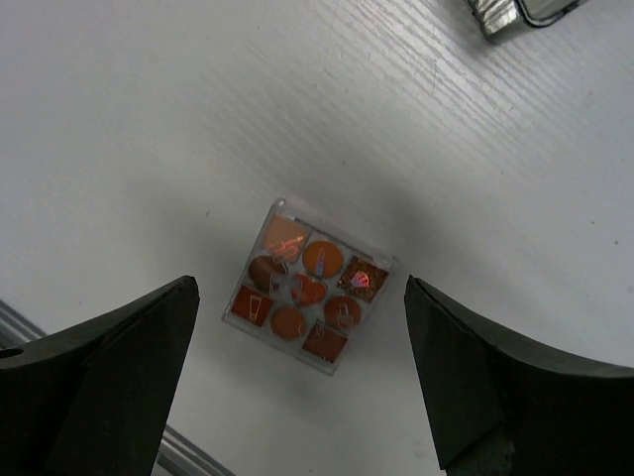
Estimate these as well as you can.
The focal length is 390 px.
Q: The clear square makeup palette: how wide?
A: ~6.6 centimetres
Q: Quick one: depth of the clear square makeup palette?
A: ~19.1 centimetres
